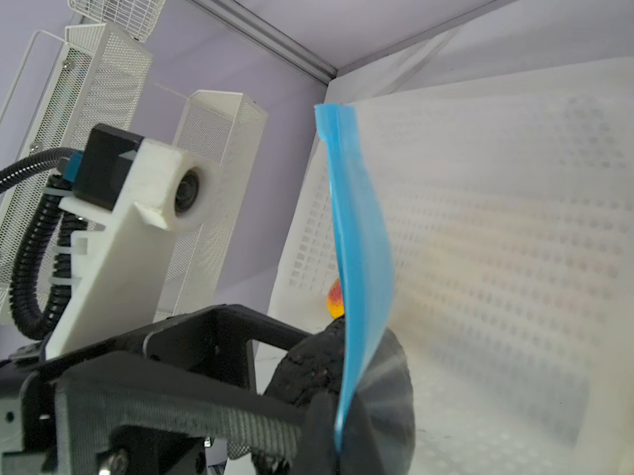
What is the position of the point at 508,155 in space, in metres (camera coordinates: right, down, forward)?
(0.187, -0.075, 0.351)

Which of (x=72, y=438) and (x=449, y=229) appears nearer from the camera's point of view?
(x=72, y=438)

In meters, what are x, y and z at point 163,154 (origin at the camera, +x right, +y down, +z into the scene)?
(-0.059, -0.031, 0.146)

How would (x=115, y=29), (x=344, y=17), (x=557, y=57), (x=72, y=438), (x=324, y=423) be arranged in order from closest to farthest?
(x=324, y=423) < (x=72, y=438) < (x=557, y=57) < (x=115, y=29) < (x=344, y=17)

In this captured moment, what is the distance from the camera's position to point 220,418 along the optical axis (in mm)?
112

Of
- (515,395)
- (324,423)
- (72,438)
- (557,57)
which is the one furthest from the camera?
(557,57)

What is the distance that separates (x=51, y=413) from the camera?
0.412 feet

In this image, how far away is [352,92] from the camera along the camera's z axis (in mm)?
634

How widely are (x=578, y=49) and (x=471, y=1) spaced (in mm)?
180

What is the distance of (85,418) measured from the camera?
0.112 meters

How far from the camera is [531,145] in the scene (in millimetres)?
334

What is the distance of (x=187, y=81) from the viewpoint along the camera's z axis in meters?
0.628

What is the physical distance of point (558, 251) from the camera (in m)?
0.300

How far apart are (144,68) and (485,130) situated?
42.1 centimetres

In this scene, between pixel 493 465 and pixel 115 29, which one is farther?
pixel 115 29

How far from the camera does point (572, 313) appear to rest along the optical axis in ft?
0.930

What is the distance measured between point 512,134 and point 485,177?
0.046 meters

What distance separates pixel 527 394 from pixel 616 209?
15.0cm

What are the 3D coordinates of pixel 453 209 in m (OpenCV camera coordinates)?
(0.147, -0.029, 0.395)

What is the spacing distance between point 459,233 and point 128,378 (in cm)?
33.8

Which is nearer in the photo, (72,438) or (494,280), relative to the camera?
(72,438)

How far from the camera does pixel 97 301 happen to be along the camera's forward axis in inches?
5.99

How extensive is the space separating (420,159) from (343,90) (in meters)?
0.280
